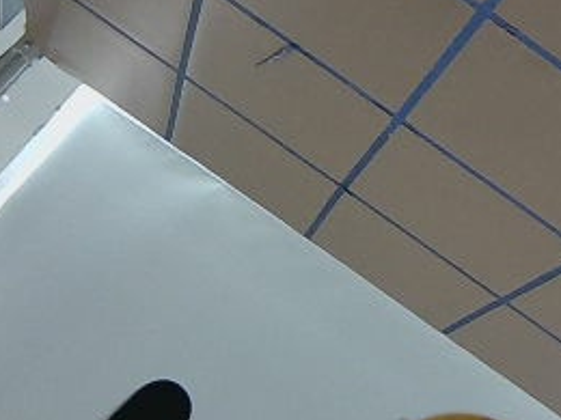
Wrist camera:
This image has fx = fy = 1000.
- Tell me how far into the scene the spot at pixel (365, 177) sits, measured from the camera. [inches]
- roughly 45.8 in
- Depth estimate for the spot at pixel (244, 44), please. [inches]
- roughly 41.6 in
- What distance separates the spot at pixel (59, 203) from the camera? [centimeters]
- roughly 251.1 cm
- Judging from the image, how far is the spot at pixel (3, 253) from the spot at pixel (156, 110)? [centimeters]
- roughly 122.1 cm
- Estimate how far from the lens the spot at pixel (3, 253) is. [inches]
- roughly 97.4 in
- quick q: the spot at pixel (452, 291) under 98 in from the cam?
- yes
